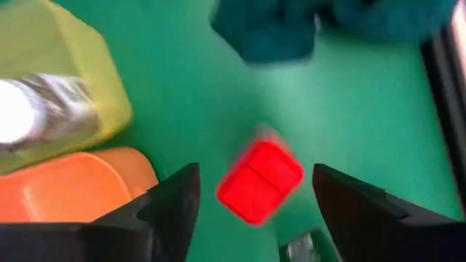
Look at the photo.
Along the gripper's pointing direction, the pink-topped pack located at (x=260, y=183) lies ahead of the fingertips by 0.07 m.
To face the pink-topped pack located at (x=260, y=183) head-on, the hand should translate 0.01 m right and 0.05 m down.
